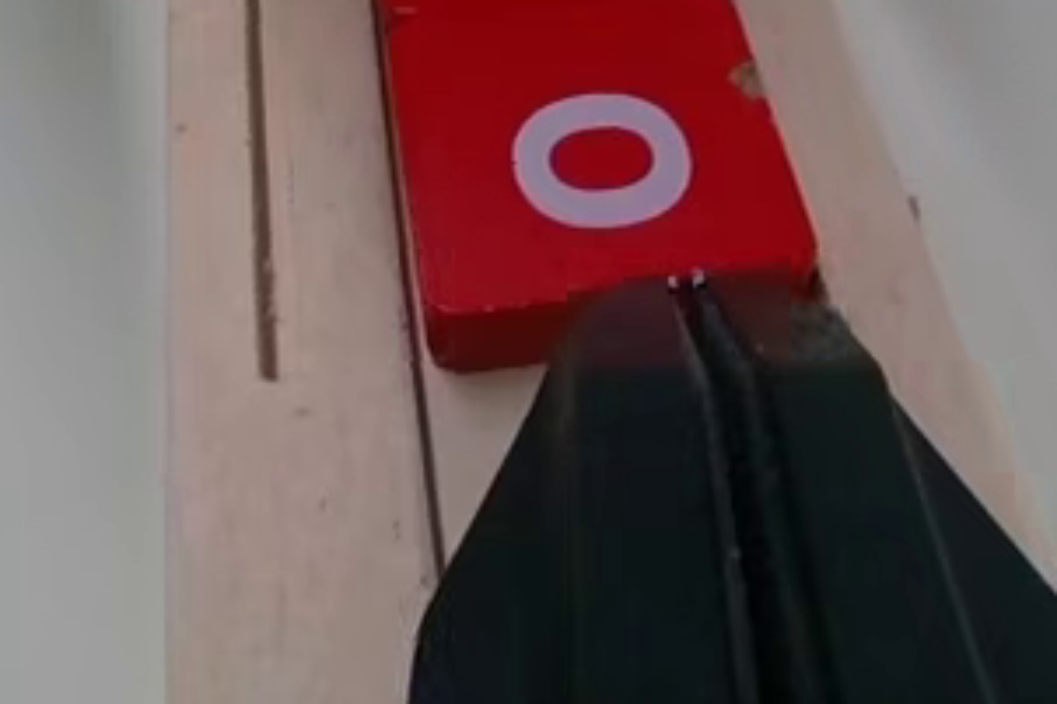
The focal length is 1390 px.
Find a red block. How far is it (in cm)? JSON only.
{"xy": [586, 148], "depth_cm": 10.7}
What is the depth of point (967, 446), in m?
0.113
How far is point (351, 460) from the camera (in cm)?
10.5
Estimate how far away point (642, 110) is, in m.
0.110
